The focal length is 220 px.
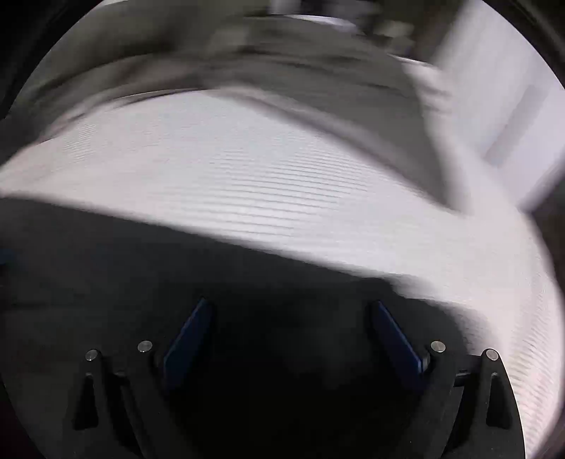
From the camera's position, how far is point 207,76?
27.0 cm

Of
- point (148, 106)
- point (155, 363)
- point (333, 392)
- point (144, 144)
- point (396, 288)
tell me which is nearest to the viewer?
point (155, 363)

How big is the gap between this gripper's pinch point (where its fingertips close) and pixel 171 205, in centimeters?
10.4

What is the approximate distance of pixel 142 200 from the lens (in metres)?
0.13

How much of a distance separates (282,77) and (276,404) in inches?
15.28

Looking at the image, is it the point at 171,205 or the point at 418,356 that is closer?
the point at 418,356

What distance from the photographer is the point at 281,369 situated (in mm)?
102

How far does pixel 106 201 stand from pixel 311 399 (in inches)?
7.73

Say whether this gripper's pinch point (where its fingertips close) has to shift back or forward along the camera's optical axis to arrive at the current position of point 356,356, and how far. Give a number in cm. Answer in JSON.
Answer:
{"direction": "back", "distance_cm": 2.3}

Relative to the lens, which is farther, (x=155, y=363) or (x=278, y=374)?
(x=278, y=374)

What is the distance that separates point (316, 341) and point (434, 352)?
63mm

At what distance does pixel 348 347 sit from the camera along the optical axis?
11.0 centimetres

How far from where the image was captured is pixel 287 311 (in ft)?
0.38

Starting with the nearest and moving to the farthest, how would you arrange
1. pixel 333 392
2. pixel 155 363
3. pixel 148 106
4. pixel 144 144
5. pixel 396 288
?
pixel 155 363 → pixel 333 392 → pixel 396 288 → pixel 144 144 → pixel 148 106

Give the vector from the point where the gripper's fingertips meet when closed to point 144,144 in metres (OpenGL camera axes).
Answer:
(-0.158, 0.140, -0.047)

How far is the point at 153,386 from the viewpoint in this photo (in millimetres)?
50

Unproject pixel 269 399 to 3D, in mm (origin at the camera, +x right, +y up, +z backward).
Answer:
(-12, -81, -92)

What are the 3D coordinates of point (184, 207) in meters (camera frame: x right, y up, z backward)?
(-0.072, 0.023, -0.134)

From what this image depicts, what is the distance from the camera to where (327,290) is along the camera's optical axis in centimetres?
12.0

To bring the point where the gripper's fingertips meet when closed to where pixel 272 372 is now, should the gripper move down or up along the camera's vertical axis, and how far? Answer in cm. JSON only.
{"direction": "down", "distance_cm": 3.2}

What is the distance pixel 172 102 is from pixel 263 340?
331 millimetres

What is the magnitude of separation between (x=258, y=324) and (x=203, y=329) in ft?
0.10

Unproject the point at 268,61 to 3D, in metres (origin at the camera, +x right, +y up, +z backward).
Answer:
(-0.040, 0.311, -0.280)

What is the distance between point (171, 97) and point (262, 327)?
0.35 metres

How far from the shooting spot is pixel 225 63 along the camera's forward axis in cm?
27.1

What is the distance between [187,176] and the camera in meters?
0.15
